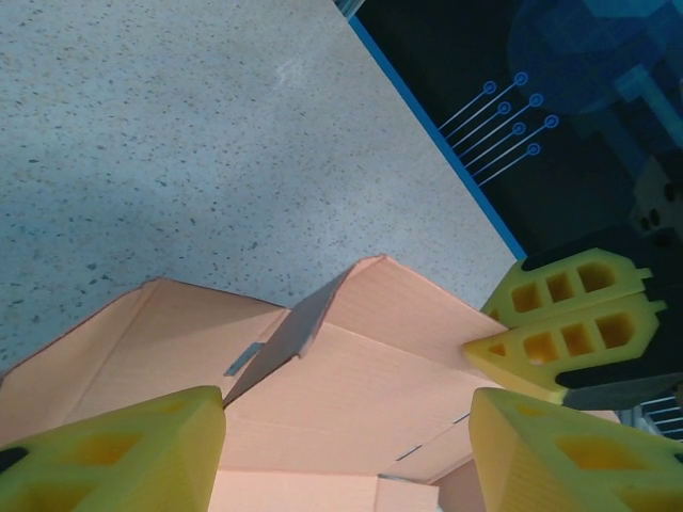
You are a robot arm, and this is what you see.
closer to viewer pixel (348, 224) vs pixel (304, 406) = pixel (304, 406)
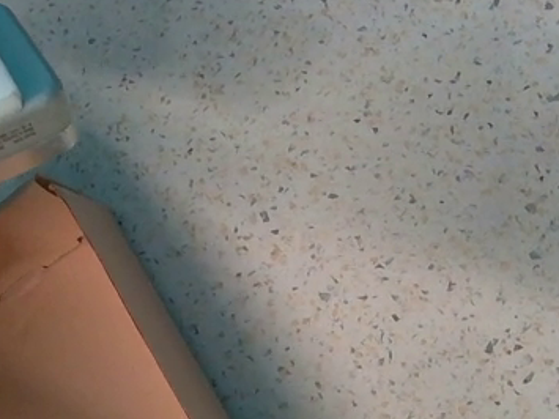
closer to viewer pixel (150, 115) vs pixel (136, 292) = pixel (136, 292)
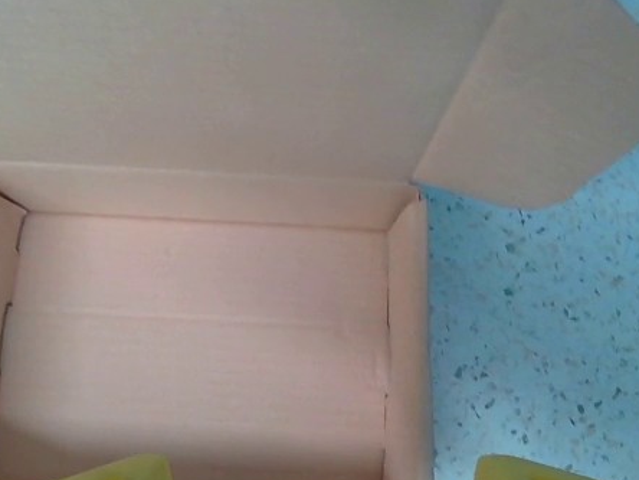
closer to viewer pixel (490, 234) vs pixel (471, 183) = pixel (471, 183)
